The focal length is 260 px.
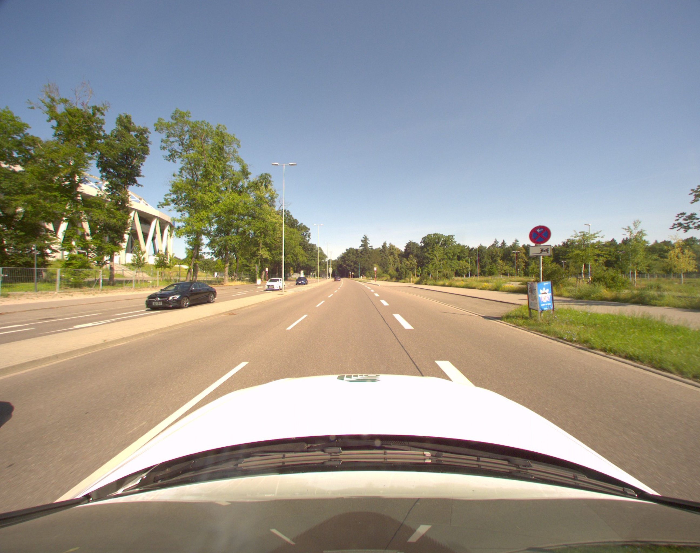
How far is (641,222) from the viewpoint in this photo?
29475 mm

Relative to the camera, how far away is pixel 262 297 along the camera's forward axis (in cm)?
1831

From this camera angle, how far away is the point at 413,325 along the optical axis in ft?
25.4

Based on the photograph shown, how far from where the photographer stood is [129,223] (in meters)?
33.8

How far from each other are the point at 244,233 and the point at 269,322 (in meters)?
40.5

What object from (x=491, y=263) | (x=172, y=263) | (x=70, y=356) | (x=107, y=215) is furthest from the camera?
(x=491, y=263)

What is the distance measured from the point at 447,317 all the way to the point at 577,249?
13065 millimetres

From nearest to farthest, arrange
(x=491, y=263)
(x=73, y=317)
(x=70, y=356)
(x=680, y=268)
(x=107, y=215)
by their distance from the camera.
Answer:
(x=70, y=356) → (x=73, y=317) → (x=107, y=215) → (x=680, y=268) → (x=491, y=263)

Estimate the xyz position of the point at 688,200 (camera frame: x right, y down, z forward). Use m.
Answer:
(13.69, -3.02, 10.75)

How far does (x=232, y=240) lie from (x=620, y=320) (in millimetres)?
43973

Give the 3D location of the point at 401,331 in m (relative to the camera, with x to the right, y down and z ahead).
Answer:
(1.25, 1.48, 6.94)

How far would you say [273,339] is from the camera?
6.34 m

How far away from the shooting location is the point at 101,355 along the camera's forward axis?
5.20 m

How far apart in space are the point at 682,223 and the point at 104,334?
2019 cm

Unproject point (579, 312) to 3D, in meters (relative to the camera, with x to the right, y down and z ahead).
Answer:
(7.03, 1.17, 8.20)

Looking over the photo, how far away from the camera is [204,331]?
293 inches

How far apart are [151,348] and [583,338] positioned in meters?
9.58

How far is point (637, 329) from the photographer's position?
6.09 metres

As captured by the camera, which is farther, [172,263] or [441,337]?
[172,263]

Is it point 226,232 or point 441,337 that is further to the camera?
point 226,232

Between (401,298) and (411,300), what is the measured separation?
125cm

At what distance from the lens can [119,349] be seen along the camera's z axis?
5651mm

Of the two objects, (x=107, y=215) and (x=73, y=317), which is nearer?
(x=73, y=317)
